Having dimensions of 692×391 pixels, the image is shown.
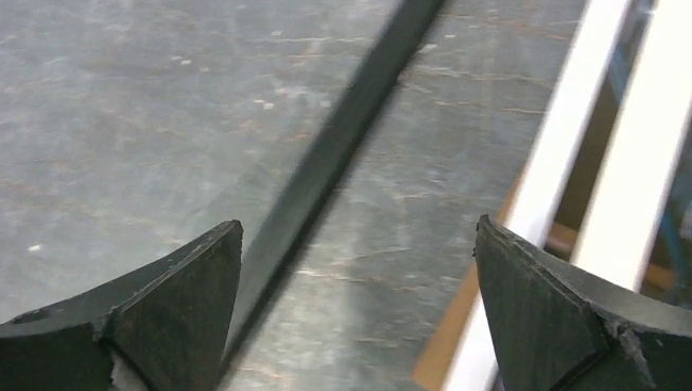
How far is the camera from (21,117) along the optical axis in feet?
0.926

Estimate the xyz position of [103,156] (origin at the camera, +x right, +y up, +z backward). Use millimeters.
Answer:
(-136, 22, -262)

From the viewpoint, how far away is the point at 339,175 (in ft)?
0.738

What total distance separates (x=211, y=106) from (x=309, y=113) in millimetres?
57

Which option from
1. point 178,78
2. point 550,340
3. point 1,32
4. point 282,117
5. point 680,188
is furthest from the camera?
point 1,32

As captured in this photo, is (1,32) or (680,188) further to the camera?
(1,32)

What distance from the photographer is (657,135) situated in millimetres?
194

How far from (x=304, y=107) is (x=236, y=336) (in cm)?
11.7

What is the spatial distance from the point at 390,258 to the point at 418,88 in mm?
84

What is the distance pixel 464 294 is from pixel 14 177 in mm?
261

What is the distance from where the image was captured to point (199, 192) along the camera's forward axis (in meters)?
0.242

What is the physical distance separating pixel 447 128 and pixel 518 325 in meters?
0.128

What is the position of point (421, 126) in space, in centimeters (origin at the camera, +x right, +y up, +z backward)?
(3.7, 3.4, -22.1)

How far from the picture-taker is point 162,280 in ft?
0.312

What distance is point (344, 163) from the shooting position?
22.5 centimetres

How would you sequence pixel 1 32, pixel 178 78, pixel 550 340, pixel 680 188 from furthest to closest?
pixel 1 32, pixel 178 78, pixel 680 188, pixel 550 340

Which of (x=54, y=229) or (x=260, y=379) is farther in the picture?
(x=54, y=229)

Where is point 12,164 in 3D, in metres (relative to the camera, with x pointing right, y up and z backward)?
(-0.196, 0.018, -0.276)

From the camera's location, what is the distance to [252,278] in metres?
0.224

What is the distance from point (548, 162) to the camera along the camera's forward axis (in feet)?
0.664

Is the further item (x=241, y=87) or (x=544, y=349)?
(x=241, y=87)

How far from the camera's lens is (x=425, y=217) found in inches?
8.32

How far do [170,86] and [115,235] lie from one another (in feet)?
0.285
